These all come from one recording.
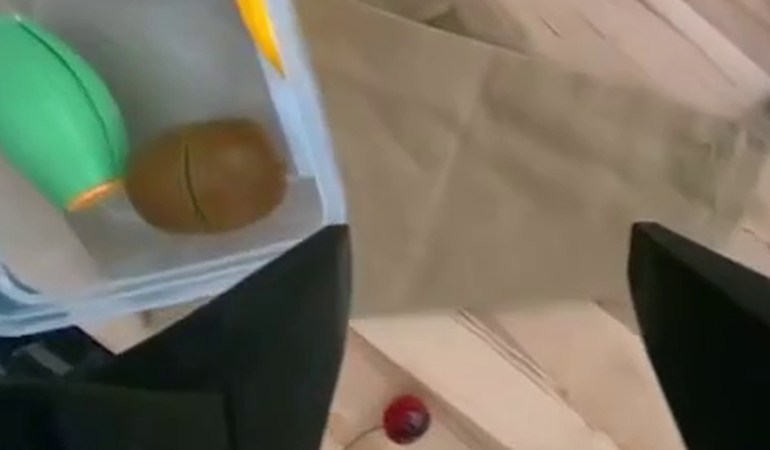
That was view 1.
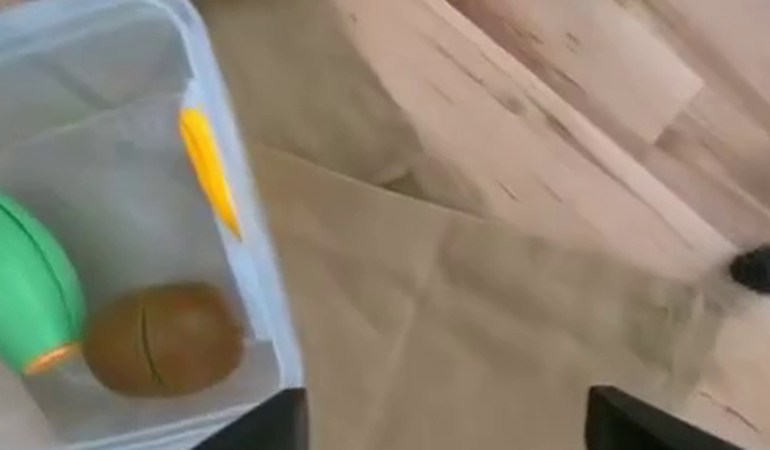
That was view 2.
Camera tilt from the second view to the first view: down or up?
Down.

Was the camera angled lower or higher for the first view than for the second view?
Lower.

